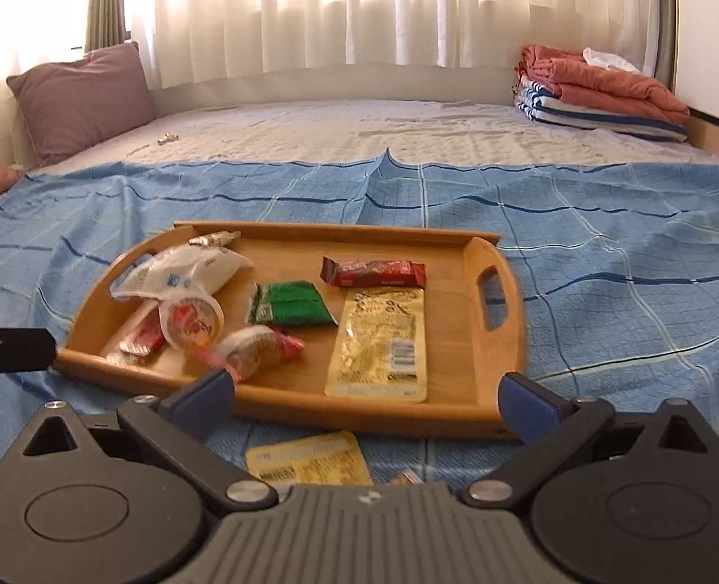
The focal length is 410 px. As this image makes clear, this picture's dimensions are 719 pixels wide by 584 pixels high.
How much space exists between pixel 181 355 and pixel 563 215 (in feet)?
1.577

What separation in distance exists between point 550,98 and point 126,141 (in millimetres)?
1358

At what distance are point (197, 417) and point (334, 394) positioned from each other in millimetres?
160

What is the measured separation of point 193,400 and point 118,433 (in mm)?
28

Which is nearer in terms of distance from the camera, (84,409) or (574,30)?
(84,409)

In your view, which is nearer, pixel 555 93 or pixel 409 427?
pixel 409 427

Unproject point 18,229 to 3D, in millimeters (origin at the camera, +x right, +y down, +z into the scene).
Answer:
(-625, -104, 565)

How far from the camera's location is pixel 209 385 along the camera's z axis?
114mm

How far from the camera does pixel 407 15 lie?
1254 millimetres

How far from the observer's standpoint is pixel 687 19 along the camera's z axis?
0.834 m

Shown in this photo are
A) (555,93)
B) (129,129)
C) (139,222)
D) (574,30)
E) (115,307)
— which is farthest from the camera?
(129,129)

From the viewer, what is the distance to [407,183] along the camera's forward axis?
594mm

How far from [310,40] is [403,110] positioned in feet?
1.673

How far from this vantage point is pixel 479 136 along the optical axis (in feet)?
3.025

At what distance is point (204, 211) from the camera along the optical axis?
1.796ft

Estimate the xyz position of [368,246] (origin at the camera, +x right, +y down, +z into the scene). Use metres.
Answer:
(0.009, -0.048, 0.433)

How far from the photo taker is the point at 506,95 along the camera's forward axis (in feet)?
4.566

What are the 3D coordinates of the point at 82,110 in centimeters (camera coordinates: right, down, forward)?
(-101.2, -64.0, 115.2)

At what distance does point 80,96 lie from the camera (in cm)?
112.9

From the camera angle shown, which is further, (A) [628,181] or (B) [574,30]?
(B) [574,30]

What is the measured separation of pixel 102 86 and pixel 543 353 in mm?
1669

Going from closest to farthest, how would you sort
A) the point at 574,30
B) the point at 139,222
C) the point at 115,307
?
the point at 115,307 < the point at 139,222 < the point at 574,30

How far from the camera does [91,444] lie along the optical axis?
6.3cm
